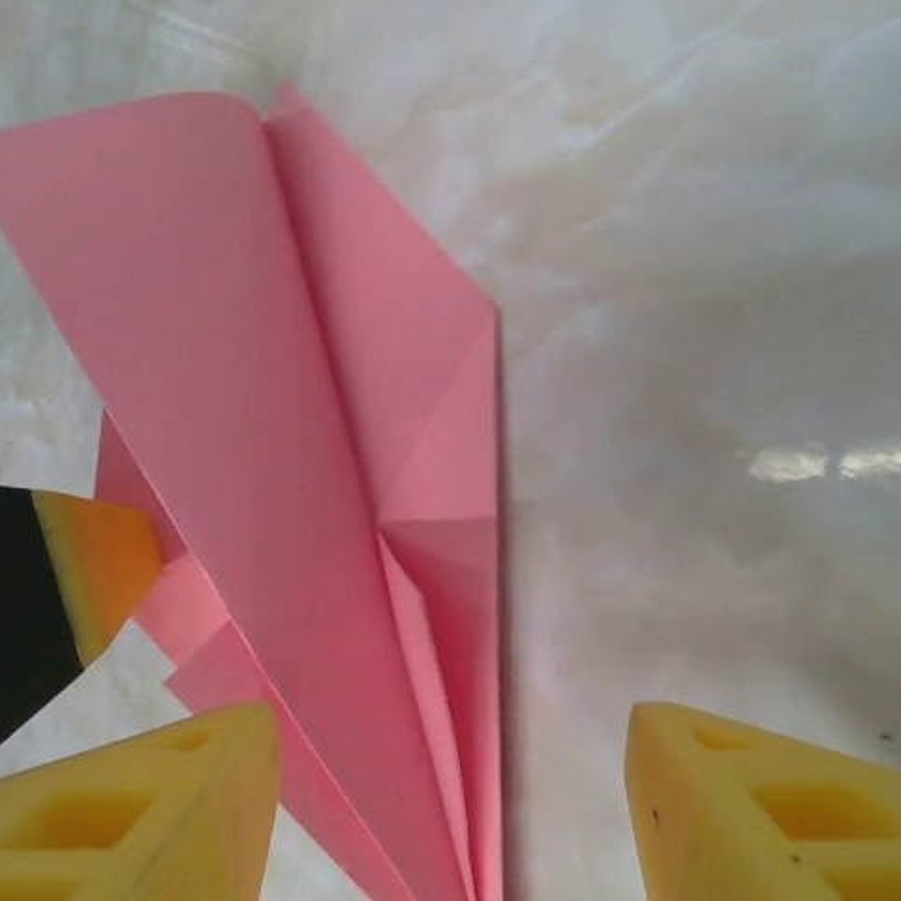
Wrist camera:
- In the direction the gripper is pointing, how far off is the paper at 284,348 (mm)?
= 83
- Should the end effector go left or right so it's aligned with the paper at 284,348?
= left
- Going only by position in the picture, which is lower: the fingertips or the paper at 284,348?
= the fingertips
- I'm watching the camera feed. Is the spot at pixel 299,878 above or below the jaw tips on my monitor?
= below
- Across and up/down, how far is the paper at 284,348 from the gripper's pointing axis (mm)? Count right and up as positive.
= (-35, 25)
